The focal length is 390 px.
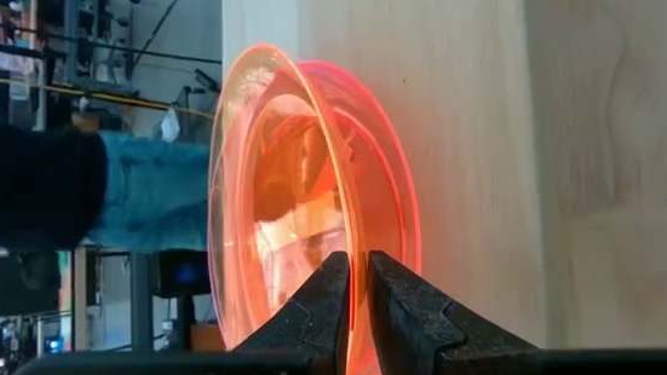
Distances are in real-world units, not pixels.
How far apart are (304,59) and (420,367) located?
0.15 meters

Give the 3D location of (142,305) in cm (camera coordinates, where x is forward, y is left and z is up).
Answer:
(213.7, 106.5, -65.7)

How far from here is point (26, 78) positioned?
8.357 ft

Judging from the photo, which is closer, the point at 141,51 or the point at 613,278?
the point at 613,278

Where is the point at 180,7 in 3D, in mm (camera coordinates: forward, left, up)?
(3065, 1185, 1394)

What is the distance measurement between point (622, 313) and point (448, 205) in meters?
0.16

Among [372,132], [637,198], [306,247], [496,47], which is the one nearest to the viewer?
[496,47]

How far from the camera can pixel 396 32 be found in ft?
0.45

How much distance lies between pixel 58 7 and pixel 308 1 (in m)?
3.87

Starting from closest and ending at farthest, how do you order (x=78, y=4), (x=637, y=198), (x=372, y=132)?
(x=372, y=132) → (x=637, y=198) → (x=78, y=4)

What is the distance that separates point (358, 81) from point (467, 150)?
0.06 meters

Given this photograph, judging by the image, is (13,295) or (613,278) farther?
(13,295)

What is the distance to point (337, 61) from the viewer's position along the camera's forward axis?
0.529ft

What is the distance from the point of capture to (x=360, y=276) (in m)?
0.10

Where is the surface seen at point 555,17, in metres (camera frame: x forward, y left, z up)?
(0.238, -0.132, 0.101)

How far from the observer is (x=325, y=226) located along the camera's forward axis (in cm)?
16.1

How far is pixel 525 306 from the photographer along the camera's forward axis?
0.10 meters

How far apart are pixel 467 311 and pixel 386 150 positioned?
0.256 ft

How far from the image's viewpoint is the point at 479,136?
0.365 feet

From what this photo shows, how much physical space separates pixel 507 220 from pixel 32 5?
404.3 cm

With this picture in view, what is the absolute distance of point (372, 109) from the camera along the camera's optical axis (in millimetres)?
143

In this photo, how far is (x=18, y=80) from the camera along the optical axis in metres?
2.47

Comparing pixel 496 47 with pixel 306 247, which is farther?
pixel 306 247
